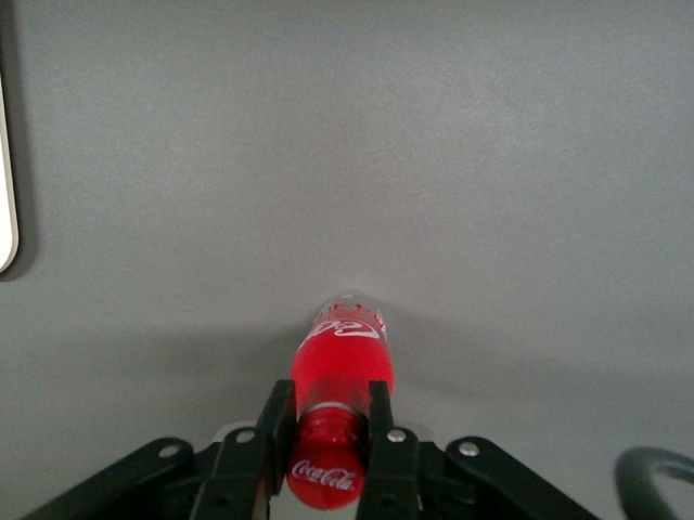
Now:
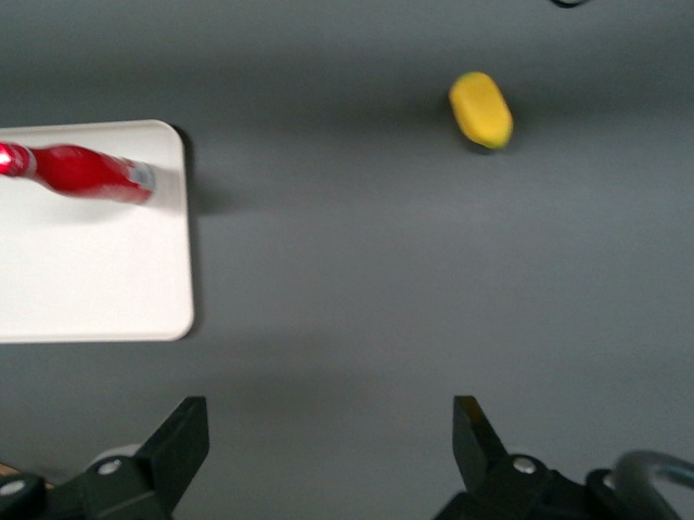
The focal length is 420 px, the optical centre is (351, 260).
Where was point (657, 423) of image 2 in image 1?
out of view
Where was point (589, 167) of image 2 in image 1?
out of view
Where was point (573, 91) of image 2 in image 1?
out of view
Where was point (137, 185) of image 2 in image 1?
out of view
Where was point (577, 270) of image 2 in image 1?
[660, 161]
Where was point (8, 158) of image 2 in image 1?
out of view
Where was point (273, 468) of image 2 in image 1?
hidden
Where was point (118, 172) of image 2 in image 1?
out of view
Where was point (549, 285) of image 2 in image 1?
[613, 187]
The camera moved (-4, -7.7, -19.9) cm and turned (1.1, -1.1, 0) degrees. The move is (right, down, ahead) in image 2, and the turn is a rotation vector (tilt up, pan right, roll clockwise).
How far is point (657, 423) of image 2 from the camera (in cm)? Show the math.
In image 1: out of view, so can't triangulate
Depth by eye ≈ 49.7 cm
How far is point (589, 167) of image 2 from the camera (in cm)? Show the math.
In image 1: out of view, so can't triangulate
Depth by eye ≈ 48.5 cm
